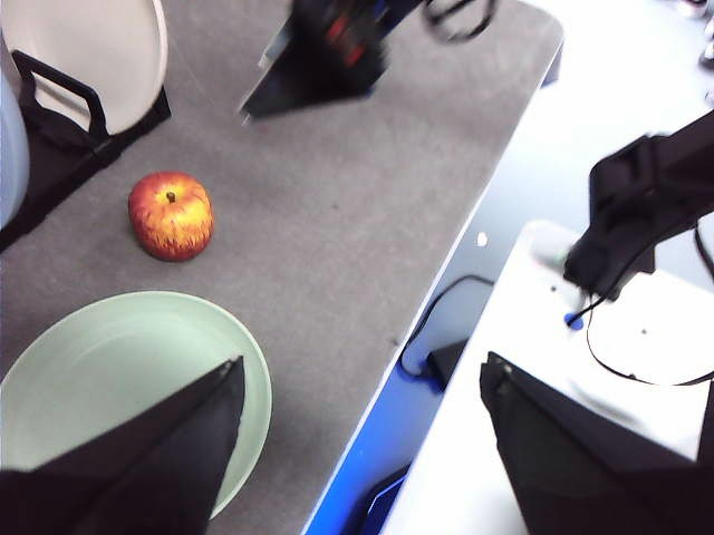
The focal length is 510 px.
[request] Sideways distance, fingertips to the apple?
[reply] left by 16.7 centimeters
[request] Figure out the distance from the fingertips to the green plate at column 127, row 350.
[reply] approximately 35.4 centimeters
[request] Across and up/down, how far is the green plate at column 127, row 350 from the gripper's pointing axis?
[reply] left by 19.8 centimeters; down by 14.1 centimeters
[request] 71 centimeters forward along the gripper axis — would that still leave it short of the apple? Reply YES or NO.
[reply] NO
